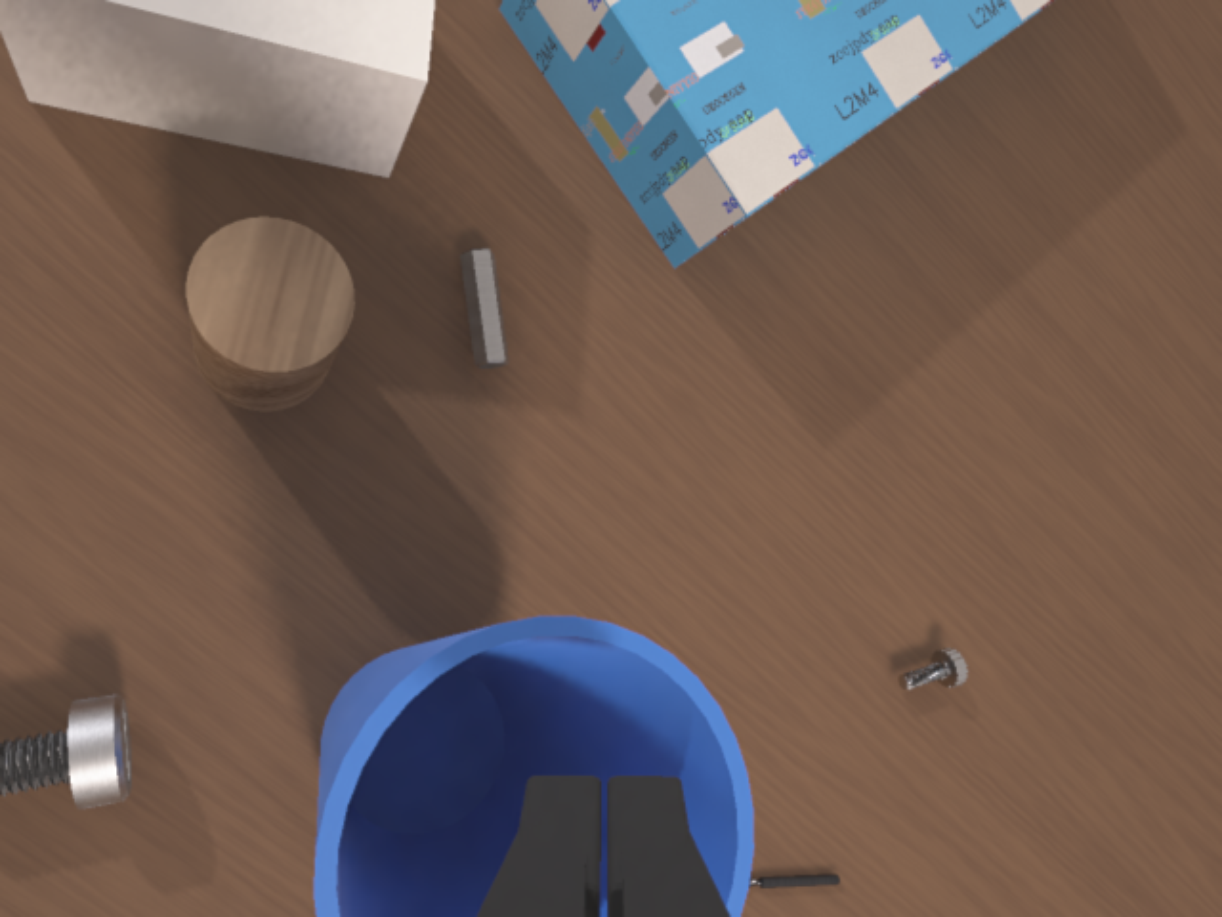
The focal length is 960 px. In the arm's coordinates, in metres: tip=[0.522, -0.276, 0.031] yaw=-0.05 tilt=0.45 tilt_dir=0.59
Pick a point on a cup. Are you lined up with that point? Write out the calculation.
Cup: at (485, 751)
Going straight down, the gripper lands at: (435, 707)
Error right in the image: about 0.014 m
Error up in the image: about -0.011 m
Image right, in the arm's axes = (cos(yaw), sin(yaw)) = (cos(-0.05), sin(-0.05)) = (0.999, -0.050)
Image up, in the arm's axes = (-sin(yaw), cos(yaw)) = (0.050, 0.999)
Move = error right * image right + error up * image up = 0.014 * (0.999, -0.050) + (-0.011) * (0.050, 0.999) = (0.013, -0.012) m
Goal = tip + move = (0.522, -0.276) + (0.013, -0.012) = (0.535, -0.288) m
Length of the move = sqrt(0.013^2 + (-0.012)^2) = 0.018 m
Lined up (within 0.02 m)? 0.018 < 0.02, so yes
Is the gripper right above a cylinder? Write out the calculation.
Cylinder: at (268, 312)
Going straight down, the gripper lands at: (435, 707)
Error right in the image: about -0.045 m
Error up in the image: about 0.086 m
Image right, in the arm's axes = (cos(yaw), sin(yaw)) = (cos(-0.05), sin(-0.05)) = (0.999, -0.050)
Image up, in the arm's axes = (-sin(yaw), cos(yaw)) = (0.050, 0.999)
Move = error right * image right + error up * image up = -0.045 * (0.999, -0.050) + 0.086 * (0.050, 0.999) = (-0.041, 0.088) m
Goal = tip + move = (0.522, -0.276) + (-0.041, 0.088) = (0.481, -0.188) m
Length of the move = sqrt((-0.041)^2 + 0.088^2) = 0.097 m
Lined up (within 0.02 m)? 0.097 >= 0.02, so no
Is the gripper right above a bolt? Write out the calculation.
Bolt: at (75, 755)
Going straight down, the gripper lands at: (435, 707)
Error right in the image: about -0.078 m
Error up in the image: about -0.005 m
Image right, in the arm's axes = (cos(yaw), sin(yaw)) = (cos(-0.05), sin(-0.05)) = (0.999, -0.050)
Image up, in the arm's axes = (-sin(yaw), cos(yaw)) = (0.050, 0.999)
Move = error right * image right + error up * image up = -0.078 * (0.999, -0.050) + (-0.005) * (0.050, 0.999) = (-0.078, -0.001) m
Goal = tip + move = (0.522, -0.276) + (-0.078, -0.001) = (0.444, -0.277) m
Length of the move = sqrt((-0.078)^2 + (-0.001)^2) = 0.078 m
Lined up (within 0.02 m)? 0.078 >= 0.02, so no
